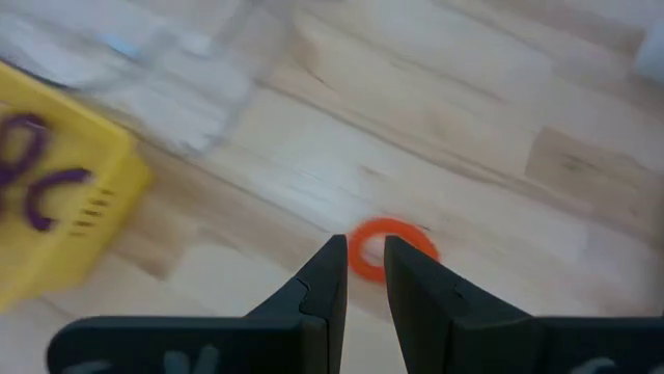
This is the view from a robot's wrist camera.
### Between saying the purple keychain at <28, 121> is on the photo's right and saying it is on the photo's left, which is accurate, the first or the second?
the second

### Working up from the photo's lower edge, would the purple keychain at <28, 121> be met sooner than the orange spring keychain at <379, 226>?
no

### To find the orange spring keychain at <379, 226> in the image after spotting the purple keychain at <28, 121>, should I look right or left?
right

